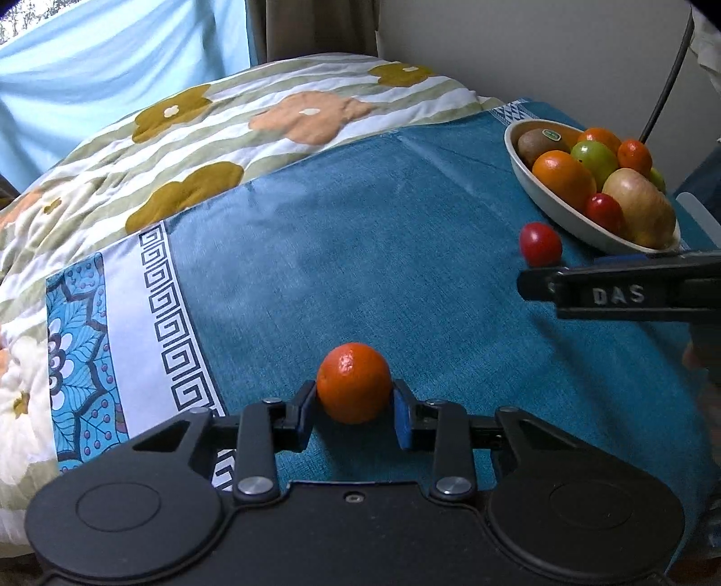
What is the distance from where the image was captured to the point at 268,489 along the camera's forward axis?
60mm

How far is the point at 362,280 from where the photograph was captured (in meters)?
0.206

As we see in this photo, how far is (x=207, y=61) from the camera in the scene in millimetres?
1011

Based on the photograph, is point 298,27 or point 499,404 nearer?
point 499,404

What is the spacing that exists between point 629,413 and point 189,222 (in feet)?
1.135

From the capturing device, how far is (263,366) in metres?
0.177

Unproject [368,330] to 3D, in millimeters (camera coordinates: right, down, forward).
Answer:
(8, 10, 187)

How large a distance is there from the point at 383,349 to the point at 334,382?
0.178ft

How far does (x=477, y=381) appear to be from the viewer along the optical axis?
0.170 m

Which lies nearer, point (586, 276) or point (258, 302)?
point (586, 276)

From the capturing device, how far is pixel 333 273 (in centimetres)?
20.9

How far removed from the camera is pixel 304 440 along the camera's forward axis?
0.105m

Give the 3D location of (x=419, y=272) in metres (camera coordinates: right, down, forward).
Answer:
(0.041, -0.026, 0.209)

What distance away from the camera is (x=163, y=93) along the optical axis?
98.2 centimetres

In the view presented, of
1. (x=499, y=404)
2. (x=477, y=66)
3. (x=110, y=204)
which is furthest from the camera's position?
(x=477, y=66)

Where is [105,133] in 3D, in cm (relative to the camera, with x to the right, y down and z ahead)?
(-78.9, -56.9, 73.0)

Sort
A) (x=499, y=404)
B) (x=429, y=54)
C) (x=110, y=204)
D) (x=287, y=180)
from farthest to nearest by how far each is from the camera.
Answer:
1. (x=429, y=54)
2. (x=110, y=204)
3. (x=287, y=180)
4. (x=499, y=404)

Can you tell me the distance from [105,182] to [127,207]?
0.632 ft

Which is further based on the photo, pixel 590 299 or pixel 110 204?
pixel 110 204

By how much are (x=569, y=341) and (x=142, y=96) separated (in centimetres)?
151.7

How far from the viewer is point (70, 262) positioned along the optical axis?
19.51 inches

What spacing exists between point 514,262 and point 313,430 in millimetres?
169

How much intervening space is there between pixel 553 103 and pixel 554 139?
29.94 inches
